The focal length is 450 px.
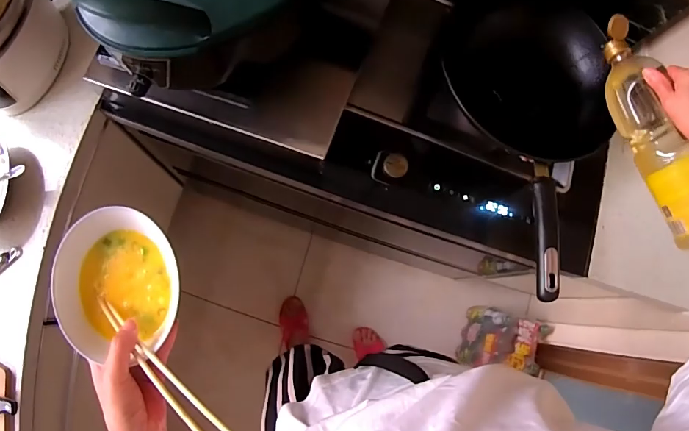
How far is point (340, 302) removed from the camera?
146.1cm

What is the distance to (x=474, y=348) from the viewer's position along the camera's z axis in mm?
1310

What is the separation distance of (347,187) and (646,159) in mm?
728

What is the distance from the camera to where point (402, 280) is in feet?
4.671

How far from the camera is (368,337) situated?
1.417 meters

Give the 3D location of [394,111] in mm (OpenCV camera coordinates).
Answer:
(80, -171, 735)

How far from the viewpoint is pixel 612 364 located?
1223 millimetres

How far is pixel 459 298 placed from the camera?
4.743ft

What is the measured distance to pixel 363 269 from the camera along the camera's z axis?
1445 millimetres

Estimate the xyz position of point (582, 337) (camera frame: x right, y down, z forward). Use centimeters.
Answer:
(60.5, 32.8, 103.2)

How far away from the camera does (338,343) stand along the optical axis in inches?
55.98

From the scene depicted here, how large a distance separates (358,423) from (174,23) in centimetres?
42.8

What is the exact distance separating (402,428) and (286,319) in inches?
42.03

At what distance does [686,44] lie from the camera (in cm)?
60.9

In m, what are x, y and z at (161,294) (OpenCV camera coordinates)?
(-0.179, 0.072, 0.404)
